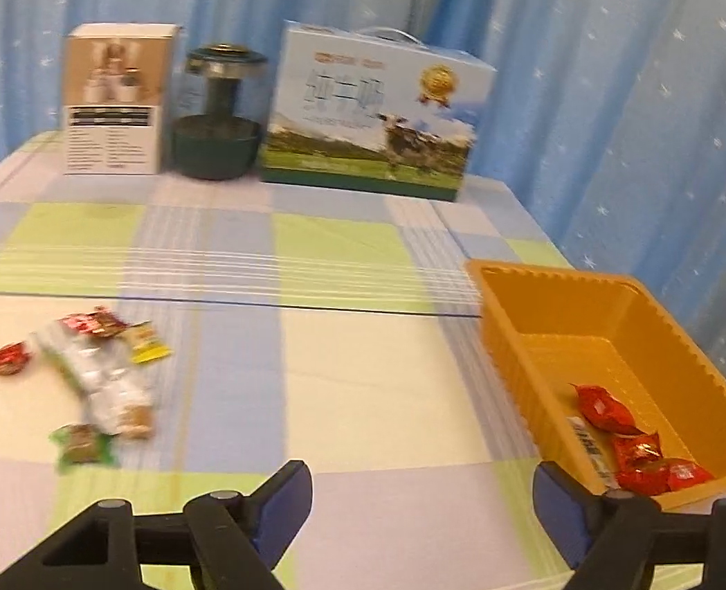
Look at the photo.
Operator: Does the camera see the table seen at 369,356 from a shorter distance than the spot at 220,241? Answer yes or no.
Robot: yes
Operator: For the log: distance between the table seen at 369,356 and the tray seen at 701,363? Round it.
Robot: Estimated: 30 centimeters.
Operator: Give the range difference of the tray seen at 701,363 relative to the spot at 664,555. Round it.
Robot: The gap is 32 centimeters.
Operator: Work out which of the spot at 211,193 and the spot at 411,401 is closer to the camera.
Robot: the spot at 411,401
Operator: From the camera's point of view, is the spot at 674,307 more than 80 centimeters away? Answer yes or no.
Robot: yes
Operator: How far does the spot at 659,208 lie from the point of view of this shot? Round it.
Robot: 85 centimeters, roughly.
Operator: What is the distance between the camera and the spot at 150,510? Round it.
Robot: Roughly 27 centimeters.
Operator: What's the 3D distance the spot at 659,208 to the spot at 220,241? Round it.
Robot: About 78 centimeters.
